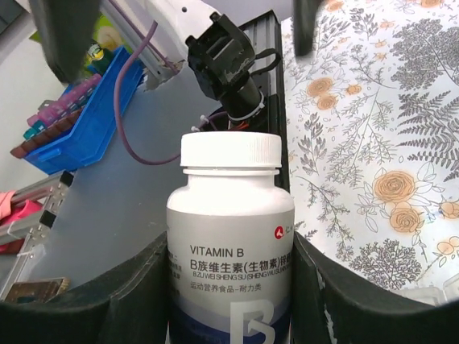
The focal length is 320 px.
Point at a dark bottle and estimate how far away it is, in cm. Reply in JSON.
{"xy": [101, 56], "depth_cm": 78.3}
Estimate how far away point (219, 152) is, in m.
0.106
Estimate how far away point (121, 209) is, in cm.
55.2
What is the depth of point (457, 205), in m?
0.287
